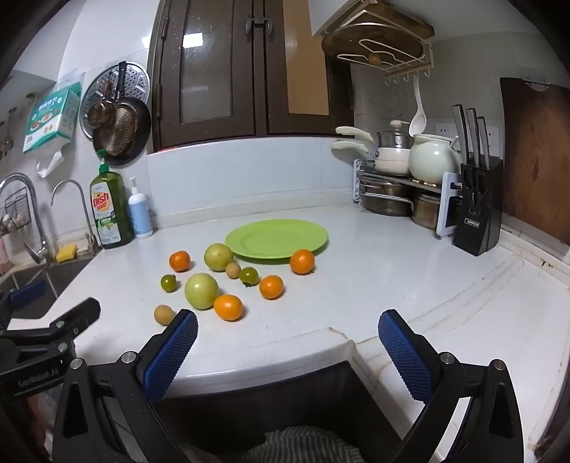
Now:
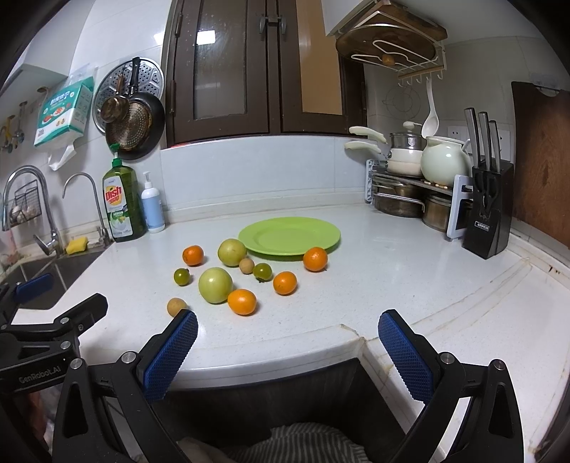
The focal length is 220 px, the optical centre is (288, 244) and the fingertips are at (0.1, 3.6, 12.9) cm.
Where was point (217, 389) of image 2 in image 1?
[208, 395]
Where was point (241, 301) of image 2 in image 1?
[227, 307]
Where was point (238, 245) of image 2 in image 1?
[224, 249]
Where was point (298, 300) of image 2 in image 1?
[285, 304]
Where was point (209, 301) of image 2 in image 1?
[195, 307]
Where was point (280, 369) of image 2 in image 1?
[270, 374]
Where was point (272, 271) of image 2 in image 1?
[258, 275]
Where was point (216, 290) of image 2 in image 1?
[202, 296]
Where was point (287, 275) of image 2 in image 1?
[273, 279]
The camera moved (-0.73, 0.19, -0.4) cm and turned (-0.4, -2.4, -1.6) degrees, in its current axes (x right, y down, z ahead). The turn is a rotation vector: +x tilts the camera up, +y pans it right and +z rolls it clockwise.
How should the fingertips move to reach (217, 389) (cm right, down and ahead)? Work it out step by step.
In image 1: (208, 395)
Lens distortion: too large to triangulate
Depth ≈ 20.5 cm
Right of the camera ≈ -8.2 cm
Down from the camera ≈ 16.7 cm
Offset = (right, down, depth) - fingertips = (-8.2, 16.7, 20.5) - (0.1, 3.6, 12.9) = (-8.3, 13.1, 7.6) cm
If I closed now, would that point be between the fingertips? no
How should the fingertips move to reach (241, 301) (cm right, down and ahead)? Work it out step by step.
In image 1: (227, 307)
Lens distortion: small
Without the rotation = (227, 307) rotated by (0.4, 2.4, 1.6) degrees = (235, 303)
Disparity in x = 235 - 241 = -6 px, too small to triangulate
Depth ≈ 25.6 cm
Right of the camera ≈ -5.6 cm
Down from the camera ≈ 6.9 cm
Offset = (right, down, depth) - fingertips = (-5.6, 6.9, 25.6) - (0.1, 3.6, 12.9) = (-5.7, 3.3, 12.7) cm
If I closed now, would that point be between the fingertips? no
